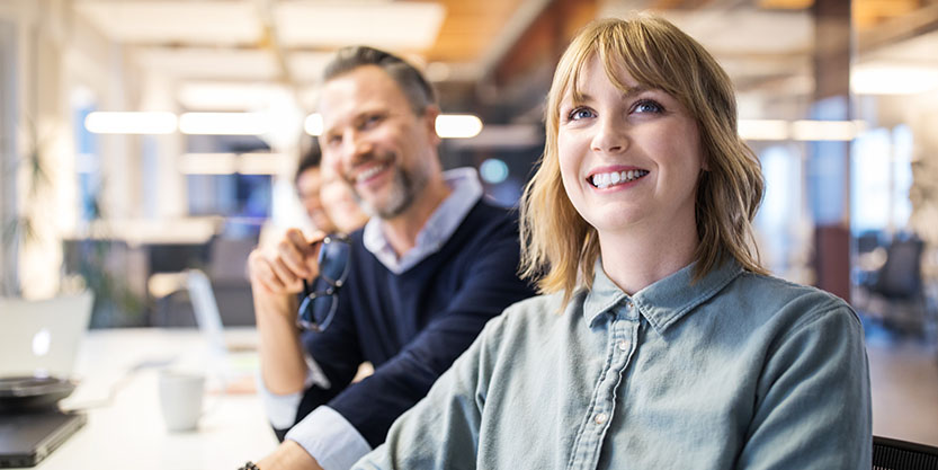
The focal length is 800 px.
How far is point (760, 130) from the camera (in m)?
5.615
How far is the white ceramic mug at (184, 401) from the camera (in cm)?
170.7
